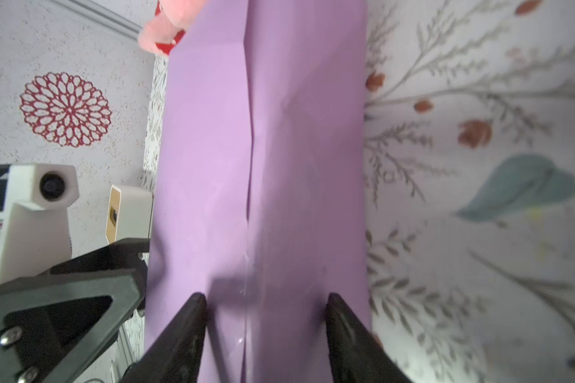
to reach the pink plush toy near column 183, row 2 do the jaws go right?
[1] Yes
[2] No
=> 2
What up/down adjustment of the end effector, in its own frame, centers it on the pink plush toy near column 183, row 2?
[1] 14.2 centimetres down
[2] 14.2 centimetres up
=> 2
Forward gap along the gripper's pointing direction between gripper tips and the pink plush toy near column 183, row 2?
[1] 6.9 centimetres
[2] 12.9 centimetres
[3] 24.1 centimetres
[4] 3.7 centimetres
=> 3
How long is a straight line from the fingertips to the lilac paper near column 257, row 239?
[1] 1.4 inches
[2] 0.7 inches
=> 1
